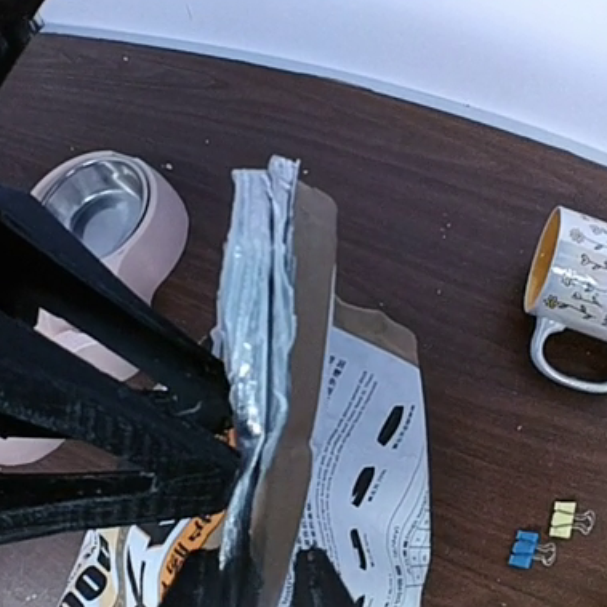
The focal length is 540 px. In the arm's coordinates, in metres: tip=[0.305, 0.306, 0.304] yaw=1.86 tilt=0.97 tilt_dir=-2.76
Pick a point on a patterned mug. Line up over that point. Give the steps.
Patterned mug: at (604, 282)
Going straight down, the gripper lands at: (256, 570)
Offset right in the picture ≈ 0.221 m
Offset up in the picture ≈ 0.166 m
Picture right, in the arm's axes = (cos(yaw), sin(yaw)) = (cos(1.86), sin(1.86)) = (-0.285, 0.958)
Picture up, in the arm's axes = (-sin(yaw), cos(yaw)) = (-0.958, -0.285)
Move = offset right · picture right + offset up · picture up = 0.221 · (-0.285, 0.958) + 0.166 · (-0.958, -0.285) = (-0.222, 0.164) m
New position = tip + move = (0.305, 0.306) + (-0.222, 0.164) = (0.083, 0.470) m
Length of the move = √((-0.222)² + 0.164²) = 0.276 m
Lined up already (within 0.02 m)? 0.276 ≥ 0.02, so no
